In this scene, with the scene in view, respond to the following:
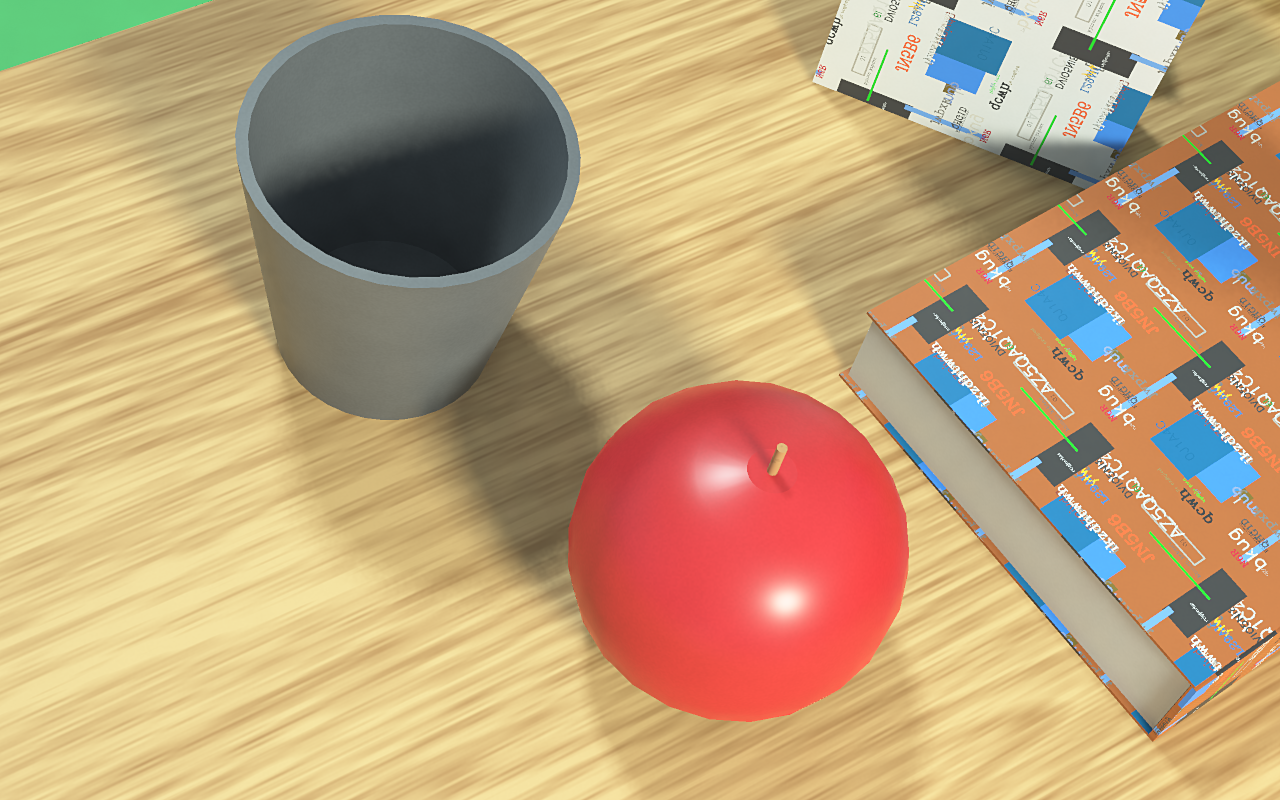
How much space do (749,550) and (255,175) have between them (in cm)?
15.1

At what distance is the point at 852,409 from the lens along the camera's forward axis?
0.629m

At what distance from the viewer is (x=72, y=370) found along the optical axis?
0.594 metres

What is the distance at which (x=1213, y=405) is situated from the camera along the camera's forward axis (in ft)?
2.006

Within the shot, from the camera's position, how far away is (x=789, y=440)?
1.739 feet

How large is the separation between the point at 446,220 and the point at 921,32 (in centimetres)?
14.9

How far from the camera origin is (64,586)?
22.09 inches

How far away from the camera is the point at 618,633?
0.532m

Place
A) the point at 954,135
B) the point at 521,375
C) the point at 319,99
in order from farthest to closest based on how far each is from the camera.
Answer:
the point at 954,135, the point at 521,375, the point at 319,99

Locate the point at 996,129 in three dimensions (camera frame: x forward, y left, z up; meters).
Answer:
(0.678, -0.105, 0.079)

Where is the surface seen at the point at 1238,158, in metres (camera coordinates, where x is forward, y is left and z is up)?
(0.660, -0.171, 0.069)

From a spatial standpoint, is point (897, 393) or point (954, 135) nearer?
point (897, 393)

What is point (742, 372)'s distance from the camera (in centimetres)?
62.9

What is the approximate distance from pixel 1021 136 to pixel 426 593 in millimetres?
230

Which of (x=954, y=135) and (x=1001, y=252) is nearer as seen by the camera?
(x=1001, y=252)

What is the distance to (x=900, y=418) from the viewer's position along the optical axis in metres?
0.622

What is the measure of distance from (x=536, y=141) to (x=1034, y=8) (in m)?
0.154

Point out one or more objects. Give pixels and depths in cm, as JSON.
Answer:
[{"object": "cup", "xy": [400, 196], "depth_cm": 61.5}]
